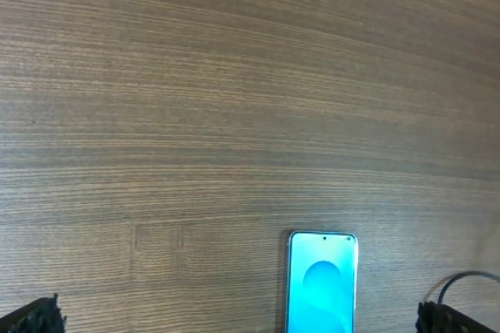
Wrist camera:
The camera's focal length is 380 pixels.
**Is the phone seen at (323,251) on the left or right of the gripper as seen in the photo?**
For the phone seen at (323,251), it's right.

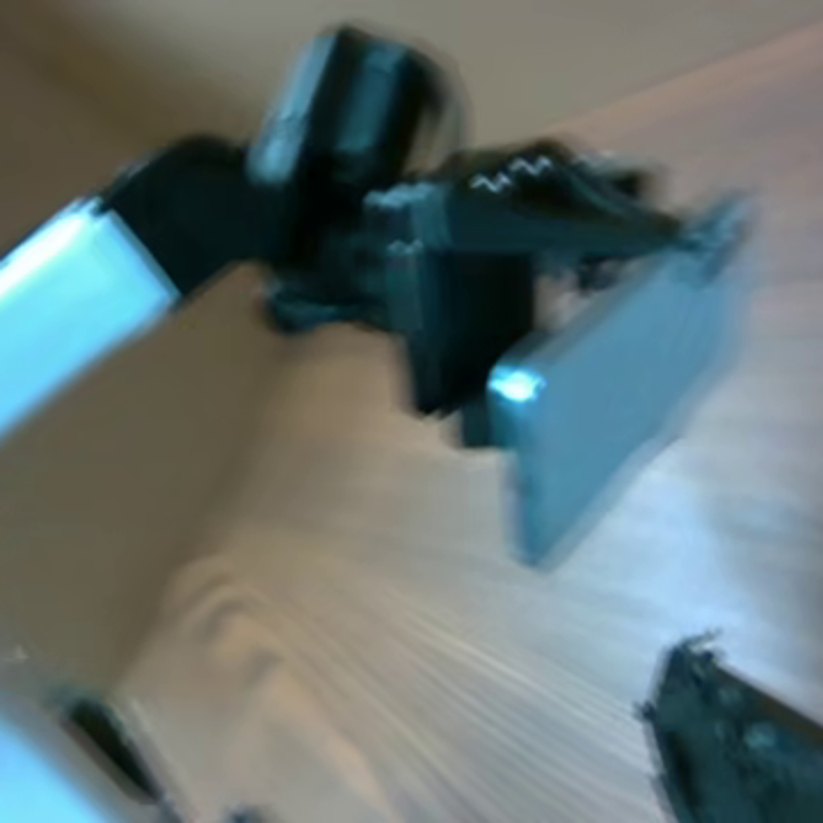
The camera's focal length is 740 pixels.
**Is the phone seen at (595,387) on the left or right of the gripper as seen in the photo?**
For the phone seen at (595,387), it's right.

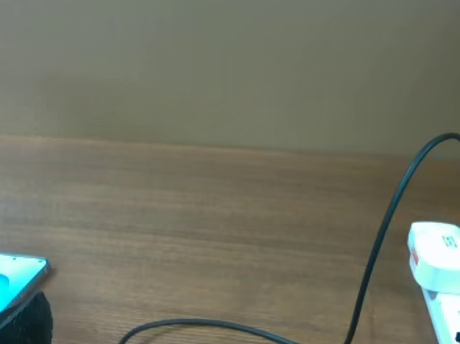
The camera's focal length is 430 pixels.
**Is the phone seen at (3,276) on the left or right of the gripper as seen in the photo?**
For the phone seen at (3,276), it's left.

